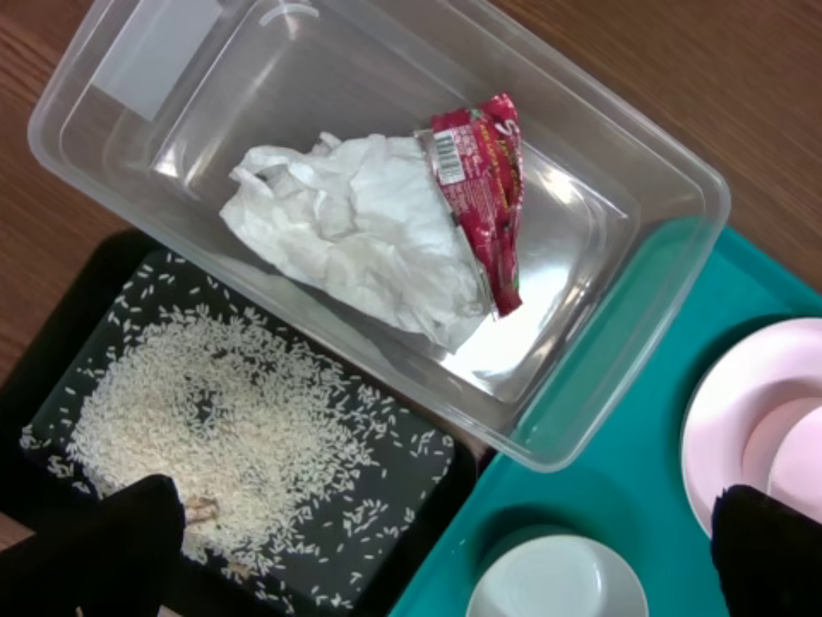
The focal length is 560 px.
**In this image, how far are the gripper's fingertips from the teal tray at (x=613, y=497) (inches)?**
13.5 inches

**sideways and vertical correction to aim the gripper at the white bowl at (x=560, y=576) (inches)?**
right: 3.1 inches, down: 10.7 inches

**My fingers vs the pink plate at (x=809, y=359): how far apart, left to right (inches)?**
right: 10.2 inches

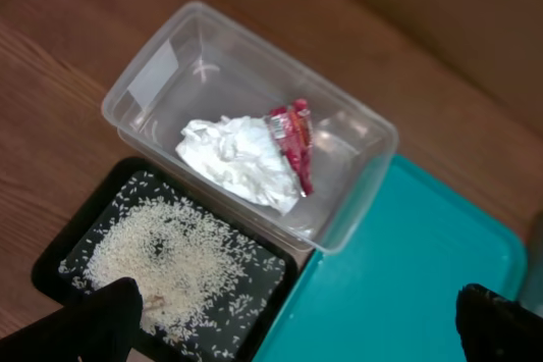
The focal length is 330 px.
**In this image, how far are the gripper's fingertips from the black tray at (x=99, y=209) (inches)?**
16.7 inches

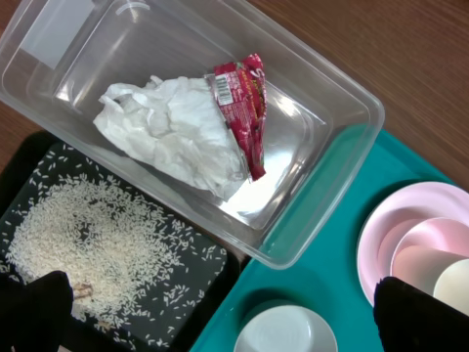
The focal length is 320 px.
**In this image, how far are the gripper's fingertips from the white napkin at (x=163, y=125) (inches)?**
10.6 inches

